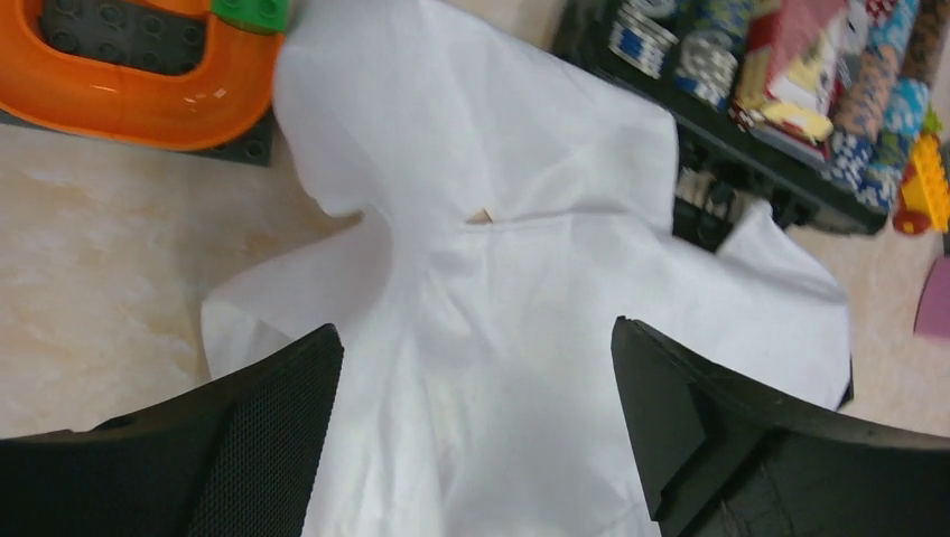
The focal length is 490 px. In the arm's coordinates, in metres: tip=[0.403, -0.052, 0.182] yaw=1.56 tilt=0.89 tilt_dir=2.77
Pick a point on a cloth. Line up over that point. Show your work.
Cloth: at (476, 448)
Going straight down, the gripper lands at: (388, 291)
Offset right in the picture ≈ 0.058 m
Offset up in the picture ≈ -0.102 m
Picture right, in the arm's axes = (cos(yaw), sin(yaw)) = (cos(1.56), sin(1.56)) = (0.011, 1.000)
Picture up, in the arm's axes = (-sin(yaw), cos(yaw)) = (-1.000, 0.011)
Move = offset right · picture right + offset up · picture up = 0.058 · (0.011, 1.000) + (-0.102) · (-1.000, 0.011) = (0.103, 0.057) m
Goal = tip + move = (0.403, -0.052) + (0.103, 0.057) = (0.506, 0.005) m
Distance to move = √(0.103² + 0.057²) = 0.118 m
Lined up to begin with (within 0.02 m)? 0.118 ≥ 0.02, so no
